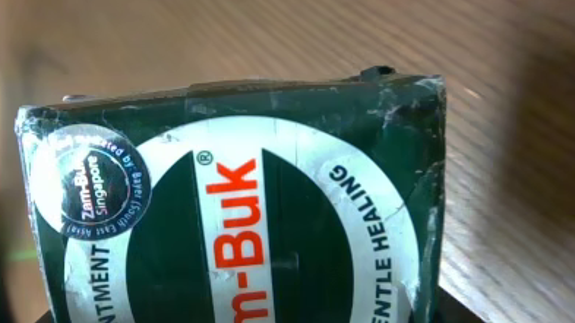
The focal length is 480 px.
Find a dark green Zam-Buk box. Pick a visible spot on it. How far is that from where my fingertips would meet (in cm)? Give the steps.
Where the fingertips would meet: pixel (230, 322), depth ≈ 9.5 cm
Dark green Zam-Buk box: pixel (237, 199), depth ≈ 6.6 cm
Ahead = object depth − fingertip depth = 6.6 − 9.5 = -2.9 cm
Right of the fingertips ≈ 0.1 cm
Down from the fingertips ≈ -2.8 cm
Straight-line distance = √(ahead² + right² + down²) = √((-2.9)² + 0.1² + (-2.8)²) = 4.0 cm
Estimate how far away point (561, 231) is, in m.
0.116
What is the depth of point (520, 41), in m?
0.125
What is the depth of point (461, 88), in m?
0.135
